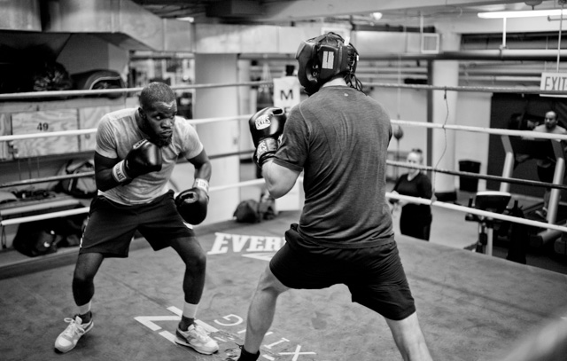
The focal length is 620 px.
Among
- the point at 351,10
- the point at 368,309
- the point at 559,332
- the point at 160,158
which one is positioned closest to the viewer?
the point at 559,332

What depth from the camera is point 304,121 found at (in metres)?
2.09

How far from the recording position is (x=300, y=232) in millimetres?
2223

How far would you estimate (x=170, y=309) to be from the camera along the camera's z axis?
3.39 m

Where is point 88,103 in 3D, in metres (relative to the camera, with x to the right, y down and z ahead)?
(-2.15, -0.85, 6.81)

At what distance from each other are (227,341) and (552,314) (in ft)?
5.70

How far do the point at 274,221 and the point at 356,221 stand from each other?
3077 mm

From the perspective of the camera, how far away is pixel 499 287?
145 inches

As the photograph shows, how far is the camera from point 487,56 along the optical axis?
8.27 m

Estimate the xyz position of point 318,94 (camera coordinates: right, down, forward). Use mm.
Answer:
(122, -300, 2158)

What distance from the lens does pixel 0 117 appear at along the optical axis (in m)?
6.04

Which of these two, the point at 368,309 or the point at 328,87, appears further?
the point at 368,309

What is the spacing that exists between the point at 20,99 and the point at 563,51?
5.67 meters

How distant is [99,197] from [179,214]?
402mm

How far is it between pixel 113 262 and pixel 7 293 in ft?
2.44

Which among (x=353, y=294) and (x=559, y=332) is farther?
(x=353, y=294)

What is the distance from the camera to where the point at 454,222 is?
10.9 m

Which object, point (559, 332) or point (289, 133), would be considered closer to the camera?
point (559, 332)

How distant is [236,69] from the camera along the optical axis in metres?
8.41

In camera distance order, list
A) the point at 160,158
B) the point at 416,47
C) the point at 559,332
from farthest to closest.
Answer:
the point at 416,47 > the point at 160,158 > the point at 559,332

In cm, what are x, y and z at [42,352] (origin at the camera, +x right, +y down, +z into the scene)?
(-113, 80, 290)

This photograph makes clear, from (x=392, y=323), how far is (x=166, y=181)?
143 centimetres

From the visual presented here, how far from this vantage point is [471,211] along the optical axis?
4062mm
